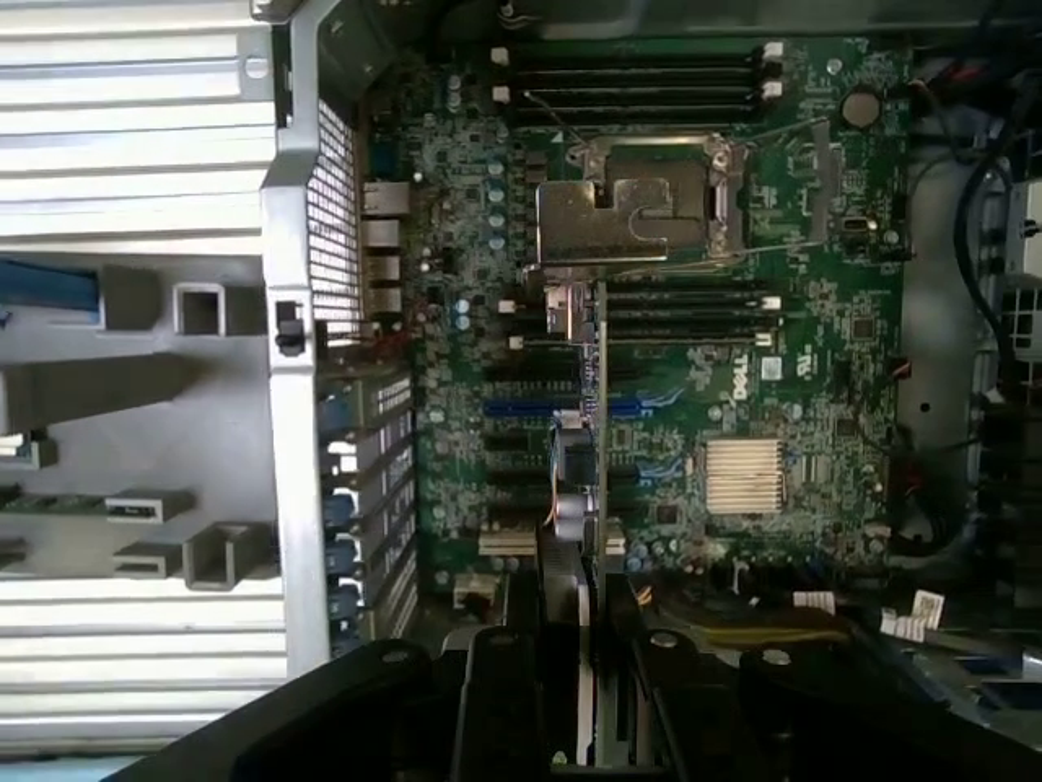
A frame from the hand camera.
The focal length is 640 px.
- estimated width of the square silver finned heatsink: 4.6 centimeters
